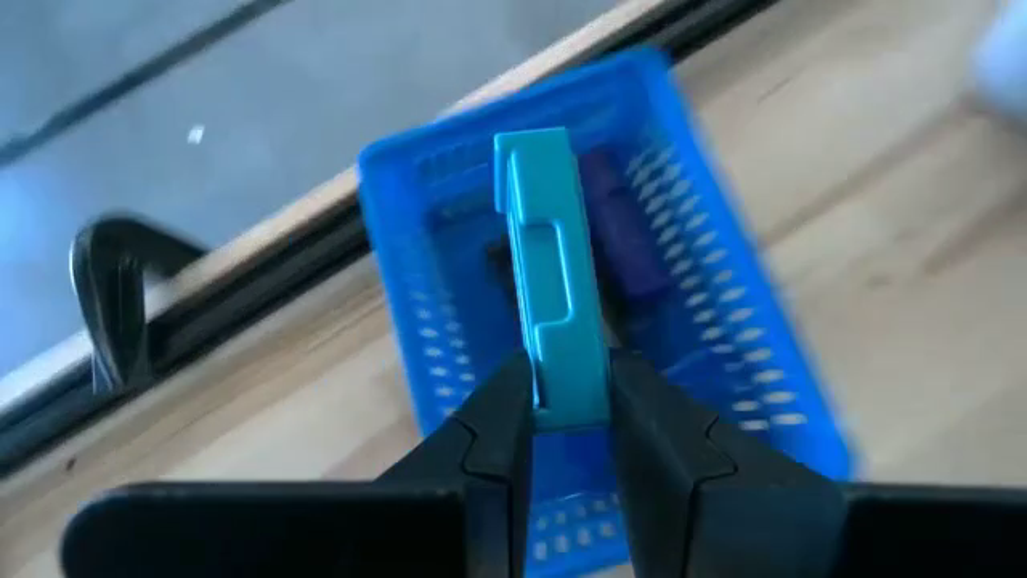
By my estimate, the tray is 204 mm from the camera.
The teal clip is roughly 16 mm across.
The direct distance between the tray at (418, 177) and the teal clip at (543, 275) works out to 118 mm.
The z-distance from the camera to the teal clip is 103 mm.
The length of the teal clip is about 60 mm.
